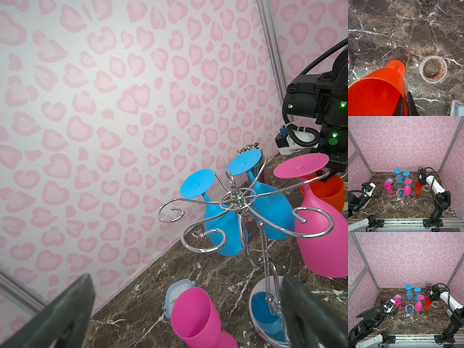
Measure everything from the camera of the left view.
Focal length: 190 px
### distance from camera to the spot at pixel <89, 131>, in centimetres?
61.8

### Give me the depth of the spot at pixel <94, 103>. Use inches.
24.0

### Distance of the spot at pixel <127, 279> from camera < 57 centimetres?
no

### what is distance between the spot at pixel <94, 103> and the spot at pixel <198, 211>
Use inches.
21.2

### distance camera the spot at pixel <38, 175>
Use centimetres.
59.0

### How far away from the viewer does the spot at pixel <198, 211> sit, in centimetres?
82.8

